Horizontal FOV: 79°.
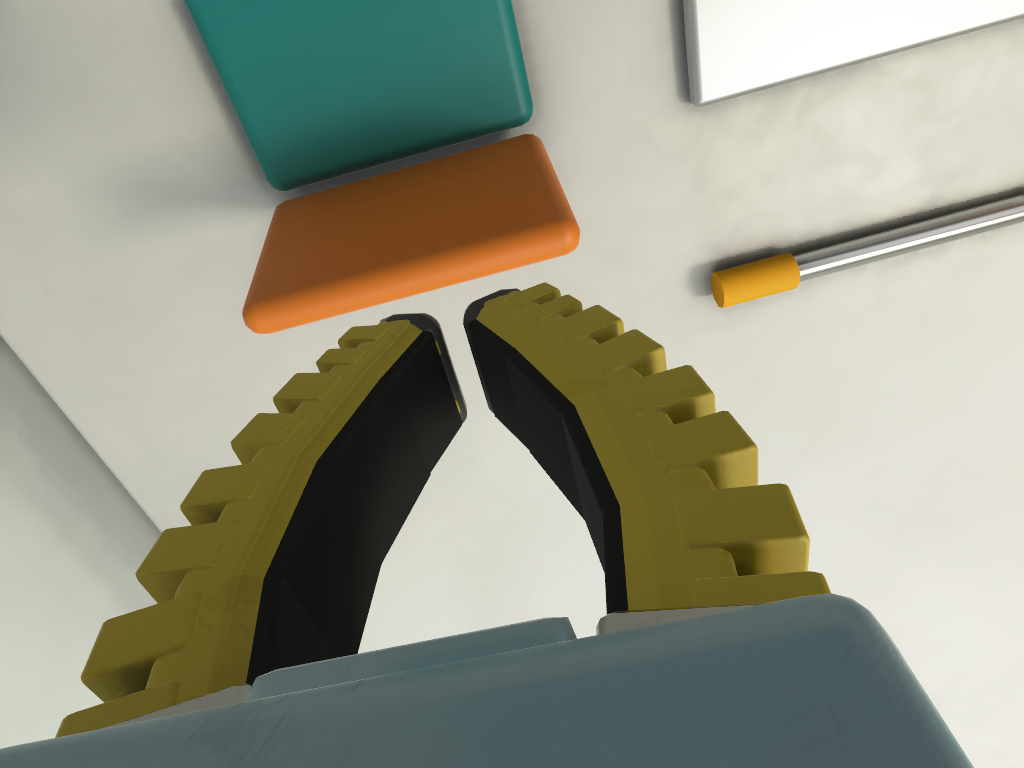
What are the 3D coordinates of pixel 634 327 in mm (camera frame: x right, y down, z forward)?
(78, -36, 394)

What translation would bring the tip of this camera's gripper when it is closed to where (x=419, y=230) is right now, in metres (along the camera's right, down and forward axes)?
(-0.028, -0.059, 0.115)

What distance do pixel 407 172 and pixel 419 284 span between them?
0.087 meters

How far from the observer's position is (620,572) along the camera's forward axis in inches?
2.74

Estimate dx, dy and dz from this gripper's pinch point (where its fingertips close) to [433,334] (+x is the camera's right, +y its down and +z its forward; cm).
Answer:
(-0.6, -0.6, -0.9)

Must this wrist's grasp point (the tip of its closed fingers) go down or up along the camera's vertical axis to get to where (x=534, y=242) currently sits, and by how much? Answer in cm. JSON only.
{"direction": "up", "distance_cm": 5.0}

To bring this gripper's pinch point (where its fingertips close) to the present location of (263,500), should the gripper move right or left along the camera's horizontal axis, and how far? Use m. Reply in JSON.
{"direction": "left", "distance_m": 0.026}

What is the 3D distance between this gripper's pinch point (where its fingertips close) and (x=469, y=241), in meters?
0.113

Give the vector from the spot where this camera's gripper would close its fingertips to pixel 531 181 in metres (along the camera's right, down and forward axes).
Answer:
(0.019, -0.082, 0.124)

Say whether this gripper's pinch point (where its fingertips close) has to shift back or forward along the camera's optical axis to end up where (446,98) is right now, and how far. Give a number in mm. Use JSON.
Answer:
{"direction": "forward", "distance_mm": 155}

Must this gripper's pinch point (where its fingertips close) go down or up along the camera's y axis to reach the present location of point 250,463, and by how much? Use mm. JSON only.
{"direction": "down", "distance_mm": 17}

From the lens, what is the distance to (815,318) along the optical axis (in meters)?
0.403

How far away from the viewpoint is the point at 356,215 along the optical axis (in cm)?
27.8

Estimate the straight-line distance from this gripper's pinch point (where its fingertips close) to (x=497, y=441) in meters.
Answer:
0.297

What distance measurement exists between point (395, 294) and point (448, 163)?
0.292 ft

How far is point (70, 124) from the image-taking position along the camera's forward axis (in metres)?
0.303

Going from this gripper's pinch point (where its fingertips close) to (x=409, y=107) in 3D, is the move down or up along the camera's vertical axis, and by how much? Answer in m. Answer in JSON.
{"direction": "up", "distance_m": 0.128}

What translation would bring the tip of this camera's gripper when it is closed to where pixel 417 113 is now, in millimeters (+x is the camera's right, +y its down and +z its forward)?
(-35, -126, 158)

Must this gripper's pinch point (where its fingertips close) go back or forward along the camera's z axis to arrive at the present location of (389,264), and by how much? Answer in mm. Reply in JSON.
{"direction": "forward", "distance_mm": 102}

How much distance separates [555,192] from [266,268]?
0.411 ft
